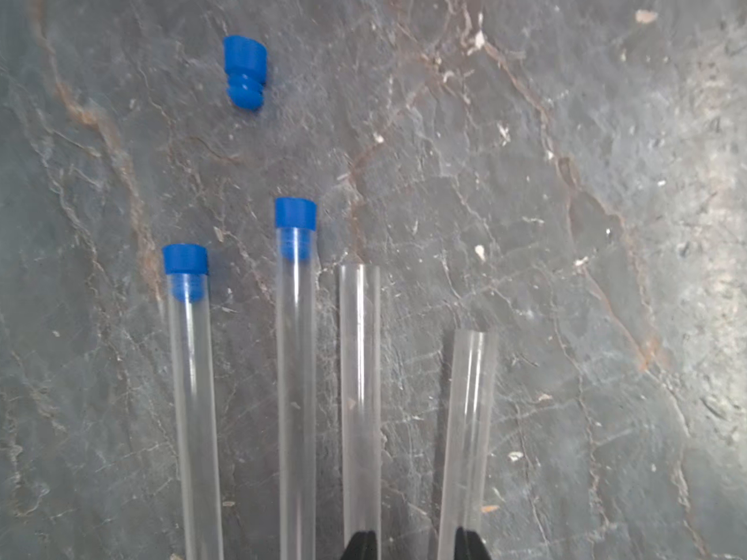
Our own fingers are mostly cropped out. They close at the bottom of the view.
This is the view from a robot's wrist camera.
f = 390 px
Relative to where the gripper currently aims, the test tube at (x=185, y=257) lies nine centimetres left and four centimetres up.
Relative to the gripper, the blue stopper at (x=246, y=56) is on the left.
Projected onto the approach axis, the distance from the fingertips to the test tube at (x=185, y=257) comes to nine centimetres.
